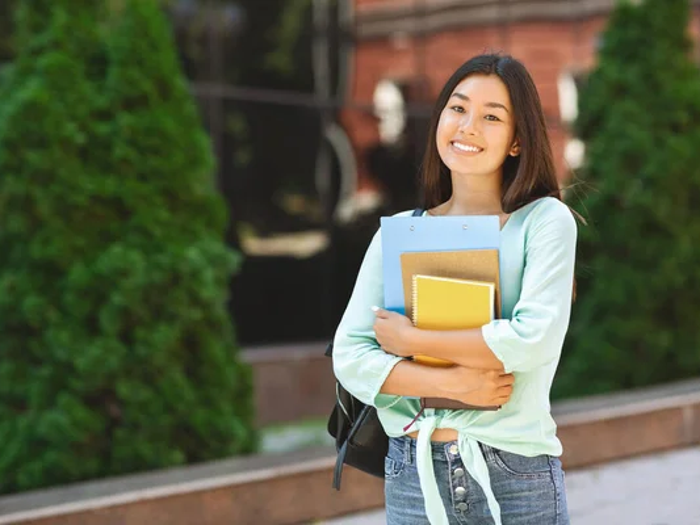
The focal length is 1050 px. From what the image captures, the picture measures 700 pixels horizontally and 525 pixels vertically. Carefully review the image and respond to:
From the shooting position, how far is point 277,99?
33.4ft

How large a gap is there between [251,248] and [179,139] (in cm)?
427

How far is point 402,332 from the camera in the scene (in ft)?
7.15

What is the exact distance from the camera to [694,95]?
842cm

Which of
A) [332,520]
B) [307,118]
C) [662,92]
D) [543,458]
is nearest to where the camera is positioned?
[543,458]

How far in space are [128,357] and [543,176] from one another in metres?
3.47

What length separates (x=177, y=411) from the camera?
5.44 meters

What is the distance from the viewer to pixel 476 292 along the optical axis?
2.14 meters

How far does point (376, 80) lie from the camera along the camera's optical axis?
11.1 metres

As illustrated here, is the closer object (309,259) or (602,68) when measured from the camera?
(602,68)

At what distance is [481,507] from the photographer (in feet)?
7.24

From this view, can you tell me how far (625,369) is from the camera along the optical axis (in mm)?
8315

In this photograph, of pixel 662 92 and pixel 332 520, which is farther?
pixel 662 92

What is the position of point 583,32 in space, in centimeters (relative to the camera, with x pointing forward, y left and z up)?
(1294, -289, 285)

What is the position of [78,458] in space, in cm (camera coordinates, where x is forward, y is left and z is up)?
(527, 137, -99)

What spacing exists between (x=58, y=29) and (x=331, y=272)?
17.6ft

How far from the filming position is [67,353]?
17.3 ft

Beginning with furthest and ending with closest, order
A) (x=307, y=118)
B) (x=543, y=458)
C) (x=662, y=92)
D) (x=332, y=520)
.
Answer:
1. (x=307, y=118)
2. (x=662, y=92)
3. (x=332, y=520)
4. (x=543, y=458)

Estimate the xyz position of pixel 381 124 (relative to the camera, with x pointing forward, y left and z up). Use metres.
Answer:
(11.19, -0.34, 1.48)

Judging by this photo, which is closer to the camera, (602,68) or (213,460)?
(213,460)

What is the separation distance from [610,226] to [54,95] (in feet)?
15.6

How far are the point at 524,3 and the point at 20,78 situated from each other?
319 inches

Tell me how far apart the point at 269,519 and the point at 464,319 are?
313cm
